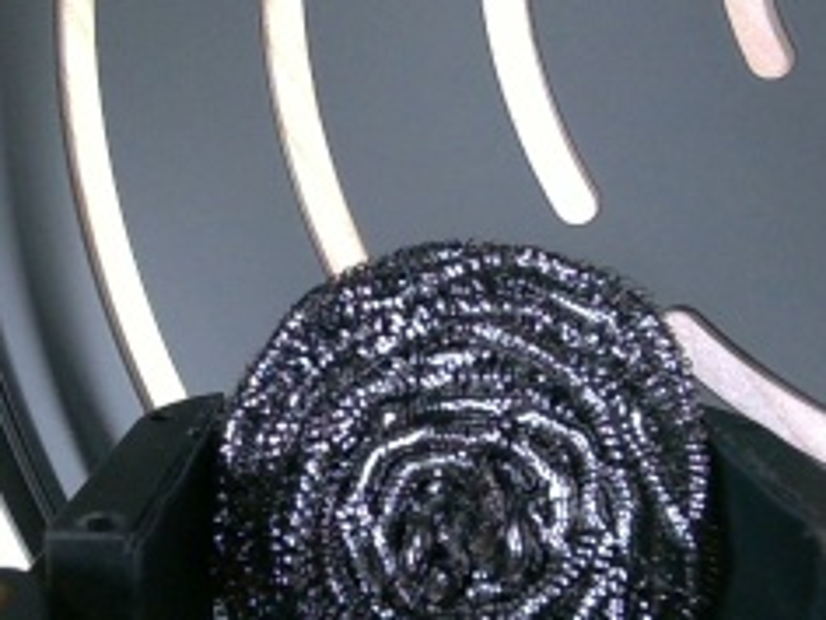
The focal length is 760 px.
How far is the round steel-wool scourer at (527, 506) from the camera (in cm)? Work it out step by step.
Physical size: about 4.5 cm
Endpoints: (222, 506), (701, 506)
Size in the image = 701 - 222 = 479 px
Depth = focal length * physical size / size in the image = 760 * 4.5 / 479 = 7.1 cm
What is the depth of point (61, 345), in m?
0.141
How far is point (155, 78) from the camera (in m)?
0.141
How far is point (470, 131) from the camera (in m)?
0.135
